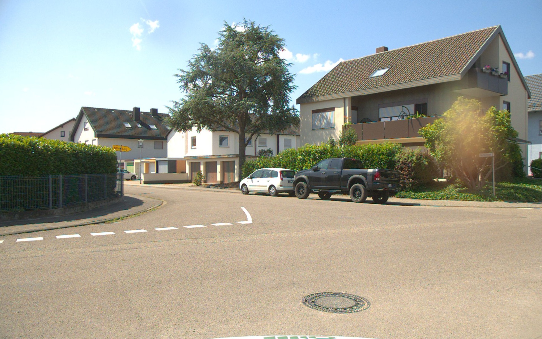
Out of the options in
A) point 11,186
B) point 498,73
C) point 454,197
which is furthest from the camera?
point 498,73

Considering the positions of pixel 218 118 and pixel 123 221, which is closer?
pixel 123 221

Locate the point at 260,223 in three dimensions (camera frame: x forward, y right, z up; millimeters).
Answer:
(12184, -385, -1432)

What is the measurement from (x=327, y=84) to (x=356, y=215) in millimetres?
24882

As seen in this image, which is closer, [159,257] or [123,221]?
[159,257]

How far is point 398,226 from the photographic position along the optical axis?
11.2m

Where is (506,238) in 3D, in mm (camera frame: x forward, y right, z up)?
(8986, 4558, -1352)

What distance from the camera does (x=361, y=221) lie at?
12.4 meters

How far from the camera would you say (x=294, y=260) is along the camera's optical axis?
23.1 ft

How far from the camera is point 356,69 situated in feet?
123

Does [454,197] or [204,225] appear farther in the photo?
[454,197]

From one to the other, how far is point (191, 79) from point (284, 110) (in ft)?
27.2

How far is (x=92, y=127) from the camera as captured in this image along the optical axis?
68355 millimetres

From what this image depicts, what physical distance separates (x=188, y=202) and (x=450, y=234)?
13657mm

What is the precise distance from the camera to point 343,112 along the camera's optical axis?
113 feet

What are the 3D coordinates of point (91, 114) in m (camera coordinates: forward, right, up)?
(70.98, -28.60, 7.69)

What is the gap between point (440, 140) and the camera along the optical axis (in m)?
23.3

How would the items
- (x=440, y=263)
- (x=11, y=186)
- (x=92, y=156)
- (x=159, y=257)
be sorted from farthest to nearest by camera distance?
(x=92, y=156) → (x=11, y=186) → (x=159, y=257) → (x=440, y=263)

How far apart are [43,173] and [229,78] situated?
24.8 metres

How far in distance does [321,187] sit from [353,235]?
1333 cm

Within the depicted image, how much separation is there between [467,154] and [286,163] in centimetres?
1118

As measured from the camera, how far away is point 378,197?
22357 mm

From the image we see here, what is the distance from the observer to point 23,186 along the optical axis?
14153 millimetres
